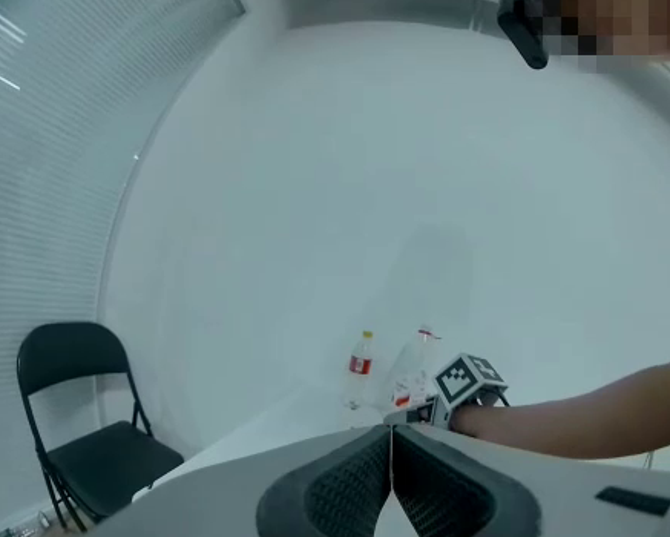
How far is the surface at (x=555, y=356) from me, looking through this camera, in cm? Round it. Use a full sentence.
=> The distance between the lens and the surface at (x=555, y=356) is 49 centimetres.
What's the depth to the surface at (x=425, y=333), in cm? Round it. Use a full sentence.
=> The distance from the camera to the surface at (x=425, y=333) is 58 centimetres.
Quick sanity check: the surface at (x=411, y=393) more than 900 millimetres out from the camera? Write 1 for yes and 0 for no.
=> 0
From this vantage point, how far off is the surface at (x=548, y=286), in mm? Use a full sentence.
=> In camera coordinates, the surface at (x=548, y=286) has a depth of 551 millimetres.
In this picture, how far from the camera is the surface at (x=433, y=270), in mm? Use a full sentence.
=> Measured from the camera, the surface at (x=433, y=270) is 678 millimetres away.
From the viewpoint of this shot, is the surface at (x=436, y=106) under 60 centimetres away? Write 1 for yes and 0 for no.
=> 0
